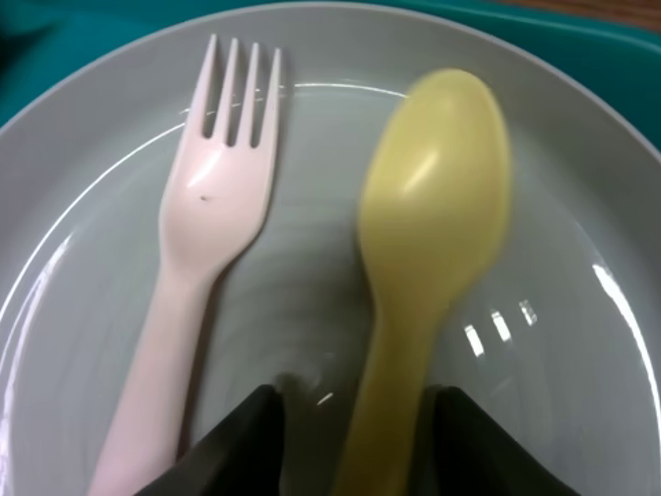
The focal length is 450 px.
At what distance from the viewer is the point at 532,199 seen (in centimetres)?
10.2

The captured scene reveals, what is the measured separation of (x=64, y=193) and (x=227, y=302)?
5.1 cm

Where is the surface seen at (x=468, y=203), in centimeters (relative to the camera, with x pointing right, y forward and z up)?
(3.1, 9.9, 1.0)

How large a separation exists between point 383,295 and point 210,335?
1.67 inches

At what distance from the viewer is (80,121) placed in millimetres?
112

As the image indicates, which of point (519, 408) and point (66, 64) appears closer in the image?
point (519, 408)

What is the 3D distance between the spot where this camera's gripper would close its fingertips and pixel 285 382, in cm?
1.8

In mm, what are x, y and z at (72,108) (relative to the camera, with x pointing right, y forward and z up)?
(-62, 110, 34)

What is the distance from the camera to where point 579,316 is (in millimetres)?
97

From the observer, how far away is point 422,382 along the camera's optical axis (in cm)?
9.5

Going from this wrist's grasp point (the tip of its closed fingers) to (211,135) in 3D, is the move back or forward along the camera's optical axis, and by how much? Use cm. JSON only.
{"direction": "forward", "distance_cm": 1.8}

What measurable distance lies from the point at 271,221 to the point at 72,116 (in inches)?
2.15

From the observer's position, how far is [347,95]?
11.2 centimetres

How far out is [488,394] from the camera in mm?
97

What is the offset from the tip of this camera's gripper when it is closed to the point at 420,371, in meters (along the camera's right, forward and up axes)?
(0.014, 0.000, 0.008)

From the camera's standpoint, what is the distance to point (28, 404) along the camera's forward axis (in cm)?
11.5

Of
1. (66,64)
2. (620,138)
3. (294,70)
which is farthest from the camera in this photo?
(66,64)

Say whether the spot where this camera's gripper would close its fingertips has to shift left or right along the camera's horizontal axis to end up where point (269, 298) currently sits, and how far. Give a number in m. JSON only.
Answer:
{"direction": "left", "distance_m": 0.020}

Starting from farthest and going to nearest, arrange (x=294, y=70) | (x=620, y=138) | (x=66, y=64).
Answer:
(x=66, y=64) > (x=294, y=70) > (x=620, y=138)

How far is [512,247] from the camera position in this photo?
0.335ft

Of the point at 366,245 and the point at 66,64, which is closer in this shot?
the point at 366,245

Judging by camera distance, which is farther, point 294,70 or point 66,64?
point 66,64

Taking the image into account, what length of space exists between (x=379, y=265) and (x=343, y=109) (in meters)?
0.04

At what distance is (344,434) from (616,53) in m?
0.11

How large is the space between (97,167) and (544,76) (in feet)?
0.36

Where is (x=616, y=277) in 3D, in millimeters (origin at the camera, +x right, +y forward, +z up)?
(64, 96, -7)

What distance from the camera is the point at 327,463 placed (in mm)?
98
